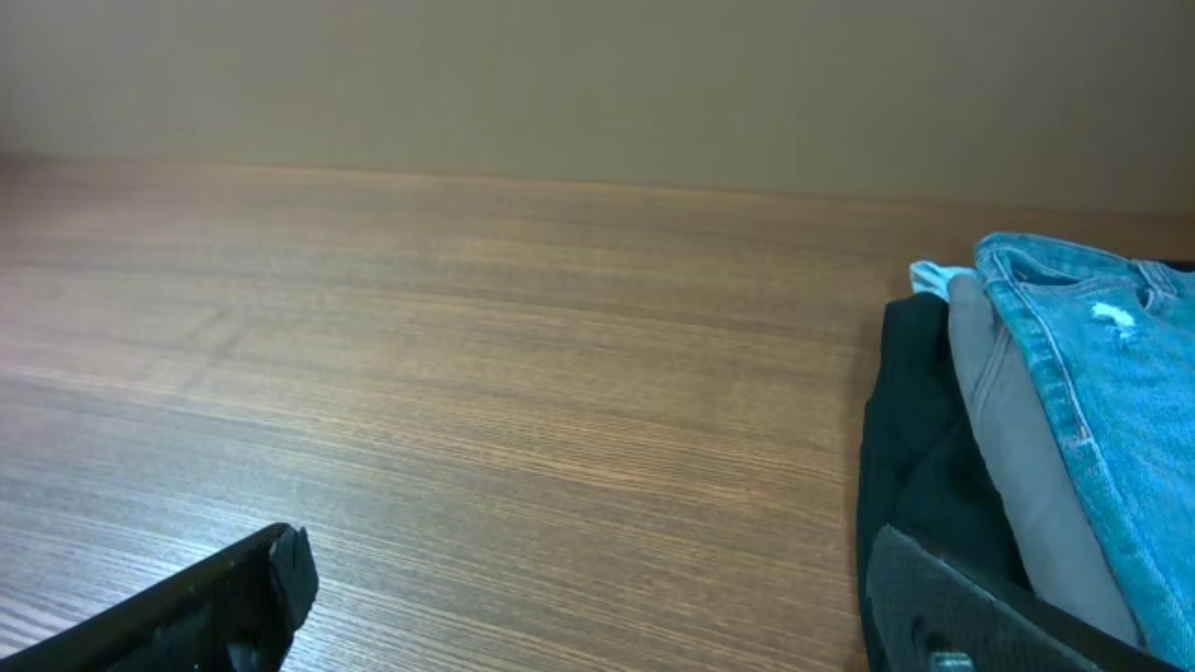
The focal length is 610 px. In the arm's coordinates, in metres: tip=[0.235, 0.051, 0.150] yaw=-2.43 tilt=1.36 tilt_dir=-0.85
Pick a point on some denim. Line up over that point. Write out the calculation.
Denim: pixel (1096, 307)
Where the gripper would land: below the picture
Error right in the picture ≈ 0.270 m
Error up in the picture ≈ 0.219 m
Picture right, in the arm's axes = (cos(yaw), sin(yaw)) = (cos(-2.43), sin(-2.43)) = (-0.757, -0.653)
Picture up, in the arm's axes = (-sin(yaw), cos(yaw)) = (0.653, -0.757)
Move = error right × picture right + error up × picture up = 0.270 × (-0.757, -0.653) + 0.219 × (0.653, -0.757) = (-0.061, -0.342) m
Target = tip + move = (0.235, 0.051) + (-0.061, -0.342) = (0.174, -0.291) m
Length of the move = √((-0.061)² + (-0.342)²) = 0.347 m
Already lined up (within 0.02 m)? 0.347 ≥ 0.02, so no
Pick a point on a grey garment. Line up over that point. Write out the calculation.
Grey garment: pixel (1065, 560)
Where the gripper would land: below the picture
Error right in the picture ≈ 0.170 m
Error up in the picture ≈ 0.075 m
Picture right, in the arm's axes = (cos(yaw), sin(yaw)) = (cos(-2.43), sin(-2.43)) = (-0.757, -0.653)
Picture up, in the arm's axes = (-sin(yaw), cos(yaw)) = (0.653, -0.757)
Move = error right × picture right + error up × picture up = 0.170 × (-0.757, -0.653) + 0.075 × (0.653, -0.757) = (-0.080, -0.168) m
Target = tip + move = (0.235, 0.051) + (-0.080, -0.168) = (0.155, -0.117) m
Length of the move = √((-0.080)² + (-0.168)²) = 0.186 m
Already lined up (within 0.02 m)? 0.186 ≥ 0.02, so no
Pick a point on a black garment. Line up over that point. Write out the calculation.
Black garment: pixel (927, 493)
Where the gripper would land: below the picture
Error right in the picture ≈ 0.146 m
Error up in the picture ≈ 0.121 m
Picture right, in the arm's axes = (cos(yaw), sin(yaw)) = (cos(-2.43), sin(-2.43)) = (-0.757, -0.653)
Picture up, in the arm's axes = (-sin(yaw), cos(yaw)) = (0.653, -0.757)
Move = error right × picture right + error up × picture up = 0.146 × (-0.757, -0.653) + 0.121 × (0.653, -0.757) = (-0.032, -0.187) m
Target = tip + move = (0.235, 0.051) + (-0.032, -0.187) = (0.203, -0.136) m
Length of the move = √((-0.032)² + (-0.187)²) = 0.190 m
Already lined up (within 0.02 m)? 0.190 ≥ 0.02, so no
